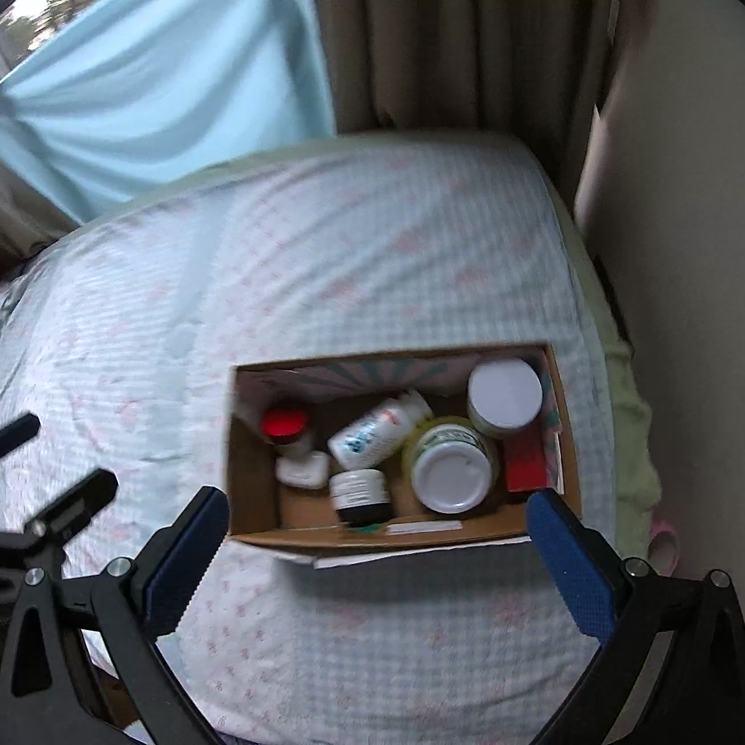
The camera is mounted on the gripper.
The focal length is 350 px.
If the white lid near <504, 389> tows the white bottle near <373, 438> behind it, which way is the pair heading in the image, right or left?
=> right
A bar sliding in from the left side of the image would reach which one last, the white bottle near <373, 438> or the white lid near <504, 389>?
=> the white lid
